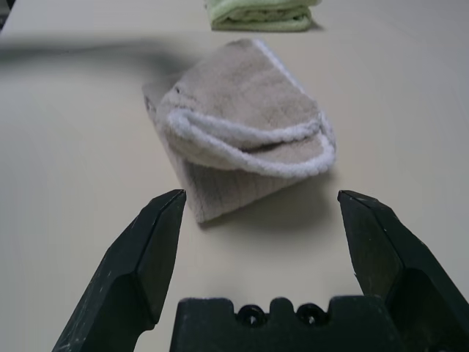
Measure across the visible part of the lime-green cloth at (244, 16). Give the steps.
Actual span ≈ 15.0 cm
Opposite edges: (208, 16), (311, 16)
Apparent span = 311 - 208 = 103 px
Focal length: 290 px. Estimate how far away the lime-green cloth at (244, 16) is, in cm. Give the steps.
Depth = focal length × actual span / apparent span = 290 × 15.0 / 103 = 42.2 cm
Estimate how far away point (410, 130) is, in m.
0.29
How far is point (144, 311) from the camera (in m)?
0.09
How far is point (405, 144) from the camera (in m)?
0.27
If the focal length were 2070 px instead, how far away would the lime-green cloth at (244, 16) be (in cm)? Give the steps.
Depth = focal length × actual span / apparent span = 2070 × 15.0 / 103 = 301.5 cm
